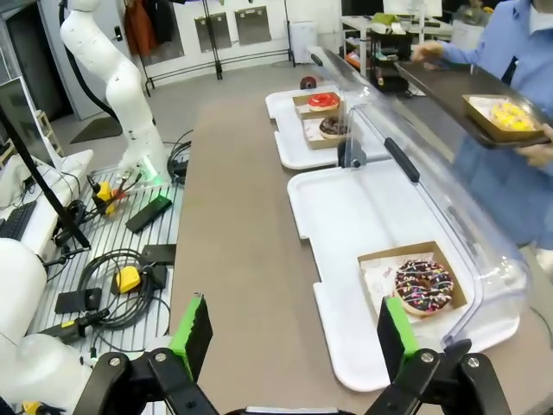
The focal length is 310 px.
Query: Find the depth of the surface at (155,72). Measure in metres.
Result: 3.813 metres or so.
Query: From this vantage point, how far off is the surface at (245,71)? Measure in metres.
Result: 3.860 metres, roughly.
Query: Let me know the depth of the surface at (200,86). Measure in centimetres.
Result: Close to 364.3 centimetres.
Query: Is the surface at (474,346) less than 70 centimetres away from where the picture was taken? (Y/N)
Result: Y
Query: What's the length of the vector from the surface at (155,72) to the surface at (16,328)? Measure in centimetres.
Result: Straight line: 434.0 centimetres.
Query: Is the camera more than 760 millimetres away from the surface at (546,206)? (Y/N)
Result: N
